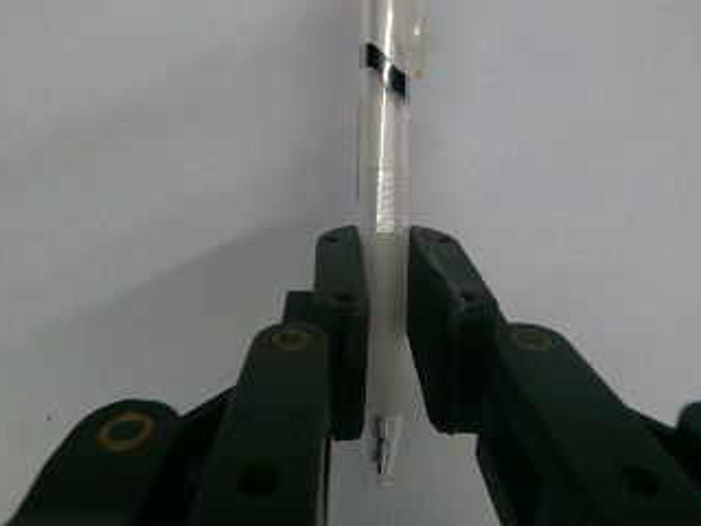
Camera distance of the point at x=336, y=239? Answer in a sentence.
The depth of the point at x=336, y=239 is 108 millimetres.
Camera distance of the point at x=202, y=441? Answer in a sentence.
The depth of the point at x=202, y=441 is 68 millimetres.
Camera distance of the point at x=364, y=198? Answer in a sentence.
The depth of the point at x=364, y=198 is 105 millimetres.
